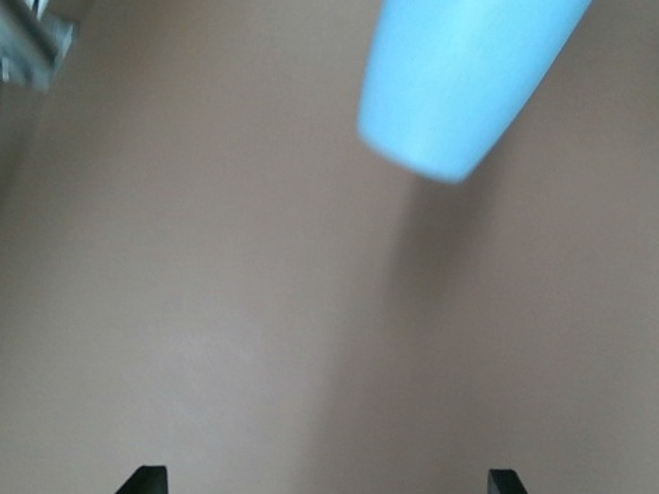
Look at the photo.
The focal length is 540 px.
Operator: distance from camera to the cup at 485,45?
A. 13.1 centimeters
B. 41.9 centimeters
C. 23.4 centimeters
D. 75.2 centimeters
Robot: C
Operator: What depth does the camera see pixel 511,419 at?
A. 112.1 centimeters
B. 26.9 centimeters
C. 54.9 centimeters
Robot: C
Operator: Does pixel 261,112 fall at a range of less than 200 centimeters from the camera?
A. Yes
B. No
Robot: A
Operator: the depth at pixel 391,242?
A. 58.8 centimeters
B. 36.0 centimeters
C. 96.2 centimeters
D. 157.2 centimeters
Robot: A
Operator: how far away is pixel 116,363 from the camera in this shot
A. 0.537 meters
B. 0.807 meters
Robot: A
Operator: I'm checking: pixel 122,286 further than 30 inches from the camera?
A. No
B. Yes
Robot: A
